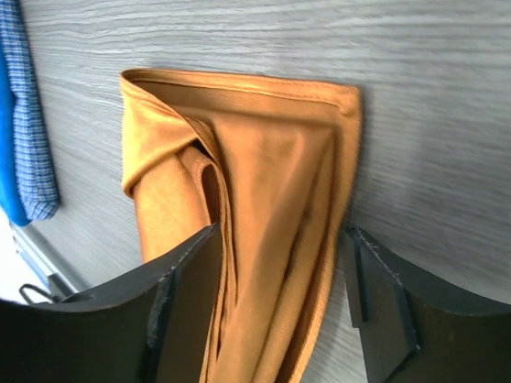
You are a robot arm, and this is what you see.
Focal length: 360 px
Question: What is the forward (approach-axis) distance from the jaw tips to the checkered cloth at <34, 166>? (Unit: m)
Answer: 0.179

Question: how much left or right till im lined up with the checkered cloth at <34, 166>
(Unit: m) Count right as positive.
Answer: -0.267

